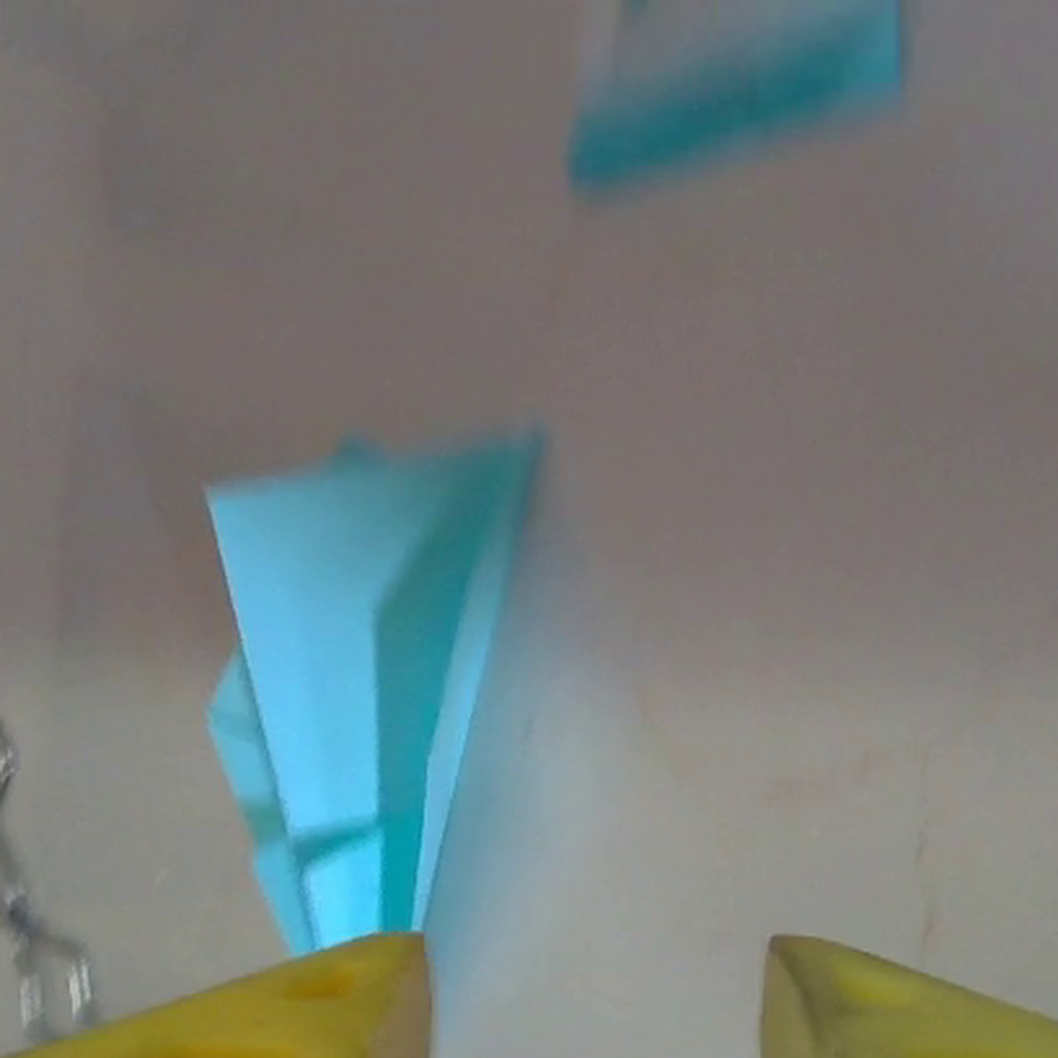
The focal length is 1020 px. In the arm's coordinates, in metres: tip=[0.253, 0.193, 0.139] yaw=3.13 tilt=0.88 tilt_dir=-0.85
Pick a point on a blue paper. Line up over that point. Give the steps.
Blue paper: pixel (697, 78)
Going straight down, the gripper lands at: (1022, 874)
Error right in the image ≈ -0.068 m
Error up in the image ≈ 0.196 m
Image right, in the arm's axes = (cos(yaw), sin(yaw)) = (cos(3.13), sin(3.13)) = (-1.000, 0.012)
Image up, in the arm's axes = (-sin(yaw), cos(yaw)) = (-0.012, -1.000)
Move = error right · image right + error up · image up = -0.068 · (-1.000, 0.012) + 0.196 · (-0.012, -1.000) = (0.066, -0.197) m
Goal = tip + move = (0.253, 0.193) + (0.066, -0.197) = (0.319, -0.004) m
Distance to move = √(0.066² + (-0.197)²) = 0.208 m
Lined up to begin with (within 0.02 m)? 0.208 ≥ 0.02, so no
